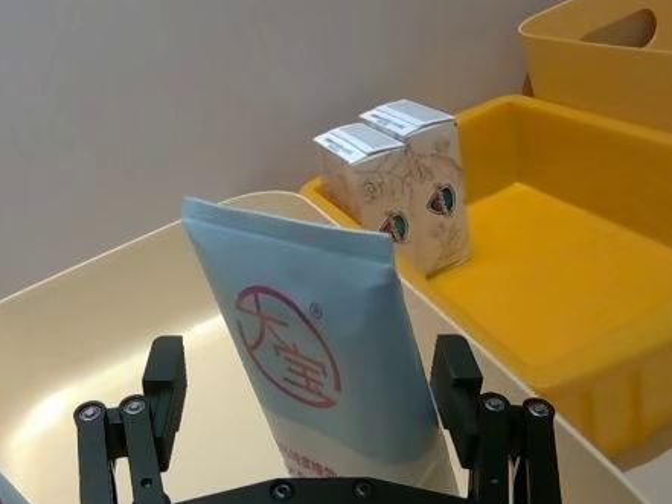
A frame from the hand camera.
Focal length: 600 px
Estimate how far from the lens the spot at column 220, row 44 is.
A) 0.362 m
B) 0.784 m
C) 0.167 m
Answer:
A) 0.362 m
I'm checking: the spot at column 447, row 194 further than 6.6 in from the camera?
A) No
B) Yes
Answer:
B) Yes
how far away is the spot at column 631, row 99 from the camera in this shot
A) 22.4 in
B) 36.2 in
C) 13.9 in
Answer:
C) 13.9 in
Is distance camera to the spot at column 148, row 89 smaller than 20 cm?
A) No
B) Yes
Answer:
A) No
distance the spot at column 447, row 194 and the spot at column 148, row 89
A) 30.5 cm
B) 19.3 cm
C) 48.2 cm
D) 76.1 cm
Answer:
B) 19.3 cm
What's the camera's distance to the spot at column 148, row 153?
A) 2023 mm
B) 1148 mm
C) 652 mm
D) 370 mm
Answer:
D) 370 mm
